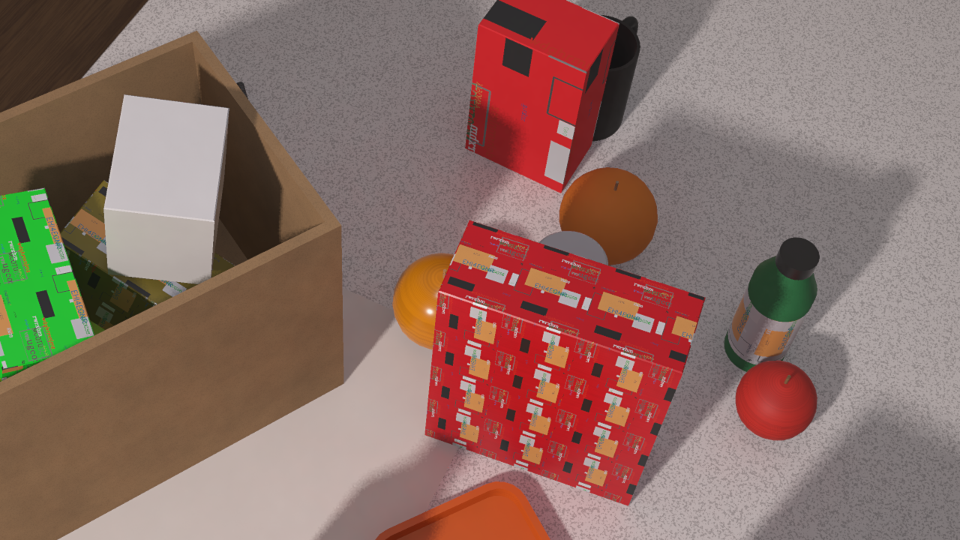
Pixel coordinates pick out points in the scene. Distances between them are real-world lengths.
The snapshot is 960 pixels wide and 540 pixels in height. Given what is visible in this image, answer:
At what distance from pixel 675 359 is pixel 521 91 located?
13.23 inches

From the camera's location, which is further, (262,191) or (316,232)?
(262,191)

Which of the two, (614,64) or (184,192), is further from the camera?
(614,64)

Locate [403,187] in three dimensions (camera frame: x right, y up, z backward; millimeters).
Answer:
(-66, 72, -1201)

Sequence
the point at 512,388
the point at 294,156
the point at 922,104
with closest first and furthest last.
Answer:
the point at 512,388 < the point at 294,156 < the point at 922,104

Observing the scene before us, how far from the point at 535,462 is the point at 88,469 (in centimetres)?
32.7

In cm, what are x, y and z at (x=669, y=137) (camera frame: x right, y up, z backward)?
(17.3, 12.1, -125.4)

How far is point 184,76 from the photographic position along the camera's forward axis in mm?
1008

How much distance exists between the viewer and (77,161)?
1.008 metres

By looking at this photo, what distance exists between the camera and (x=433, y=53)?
4.227ft

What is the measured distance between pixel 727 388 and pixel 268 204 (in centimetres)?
39.9

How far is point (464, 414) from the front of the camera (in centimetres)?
102.1

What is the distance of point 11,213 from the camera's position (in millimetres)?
914

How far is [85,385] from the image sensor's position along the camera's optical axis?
0.869 m

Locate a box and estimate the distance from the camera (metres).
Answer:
[555, 361], 0.916 metres

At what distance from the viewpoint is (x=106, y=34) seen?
1.620m

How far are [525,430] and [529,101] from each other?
0.940ft

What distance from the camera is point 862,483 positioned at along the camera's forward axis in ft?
3.537
